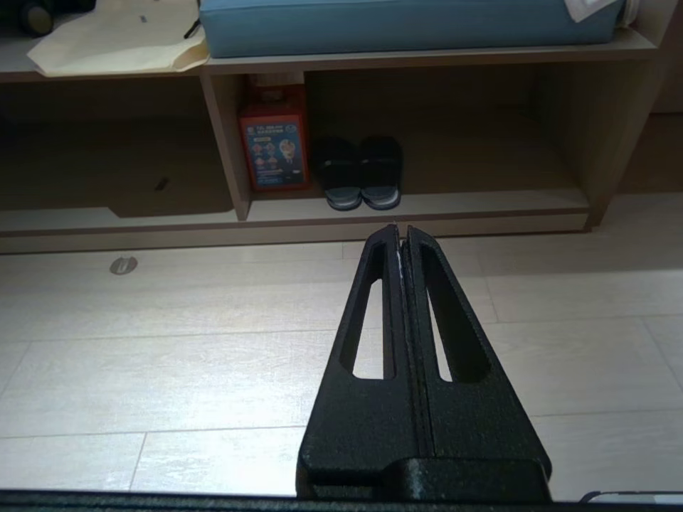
- the point at x=662, y=205 range from camera: 44.1 inches.
- the point at x=385, y=116–the point at x=662, y=205 distance: 30.2 inches.
- depth reading for the point at x=89, y=262: 42.2 inches.
